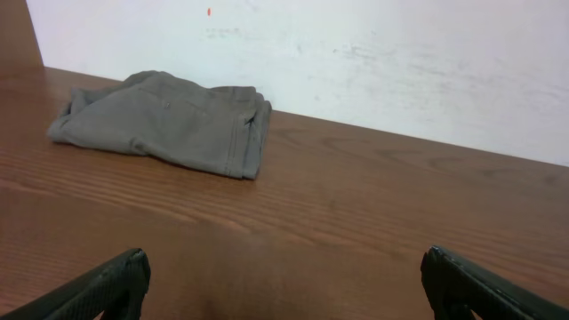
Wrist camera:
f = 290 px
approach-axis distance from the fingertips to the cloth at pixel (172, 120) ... 34.3 centimeters.
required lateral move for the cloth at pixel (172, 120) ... Left.
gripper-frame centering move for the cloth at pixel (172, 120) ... 17.1 centimeters to the left, then 6.4 centimeters down.
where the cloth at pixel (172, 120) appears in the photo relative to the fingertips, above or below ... Above.
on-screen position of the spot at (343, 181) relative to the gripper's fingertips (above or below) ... Above.
